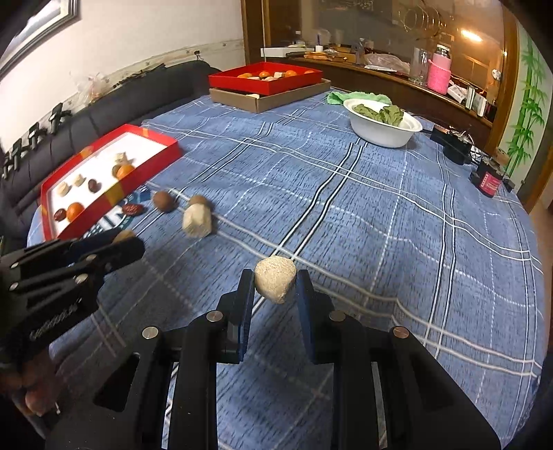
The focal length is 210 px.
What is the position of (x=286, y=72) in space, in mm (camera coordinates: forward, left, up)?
(459, -35, 407)

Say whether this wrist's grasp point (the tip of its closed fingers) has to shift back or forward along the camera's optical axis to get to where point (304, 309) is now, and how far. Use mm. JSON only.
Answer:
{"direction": "back", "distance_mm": 43}

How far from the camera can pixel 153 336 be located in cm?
6.2

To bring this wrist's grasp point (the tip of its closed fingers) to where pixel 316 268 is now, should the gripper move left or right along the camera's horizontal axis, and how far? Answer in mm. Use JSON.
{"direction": "right", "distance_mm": 35}

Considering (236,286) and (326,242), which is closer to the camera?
(236,286)

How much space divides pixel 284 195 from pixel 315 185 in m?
0.040

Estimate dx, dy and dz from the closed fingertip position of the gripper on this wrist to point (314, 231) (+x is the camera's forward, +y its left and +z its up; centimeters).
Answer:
(6.9, -3.7, 3.2)

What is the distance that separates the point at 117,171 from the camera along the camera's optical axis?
10.32 inches

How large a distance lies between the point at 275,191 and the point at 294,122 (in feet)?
0.708

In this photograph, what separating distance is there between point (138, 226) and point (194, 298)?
0.122 meters

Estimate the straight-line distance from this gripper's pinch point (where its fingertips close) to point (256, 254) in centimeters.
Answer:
5.7

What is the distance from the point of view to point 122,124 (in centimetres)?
88.6

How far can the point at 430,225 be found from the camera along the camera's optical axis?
0.643 feet

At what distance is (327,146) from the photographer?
0.303 m

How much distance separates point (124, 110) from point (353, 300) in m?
1.367

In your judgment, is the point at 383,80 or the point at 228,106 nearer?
the point at 228,106

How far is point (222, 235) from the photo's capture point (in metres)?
0.198

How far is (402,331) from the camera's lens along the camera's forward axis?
6.3 cm

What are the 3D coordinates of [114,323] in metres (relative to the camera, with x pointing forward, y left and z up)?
(0.134, 0.140, -0.086)

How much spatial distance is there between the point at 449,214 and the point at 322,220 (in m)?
0.180

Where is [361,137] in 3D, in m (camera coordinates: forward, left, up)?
(0.324, -0.152, 0.153)

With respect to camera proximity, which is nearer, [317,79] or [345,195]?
[345,195]

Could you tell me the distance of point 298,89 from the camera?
1.477 ft

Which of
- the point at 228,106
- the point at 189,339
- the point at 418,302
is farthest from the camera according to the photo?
the point at 228,106

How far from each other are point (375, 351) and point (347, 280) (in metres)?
0.100

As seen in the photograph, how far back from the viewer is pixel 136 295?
0.508 ft

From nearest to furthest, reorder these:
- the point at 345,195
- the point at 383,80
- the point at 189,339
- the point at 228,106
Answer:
1. the point at 189,339
2. the point at 345,195
3. the point at 228,106
4. the point at 383,80
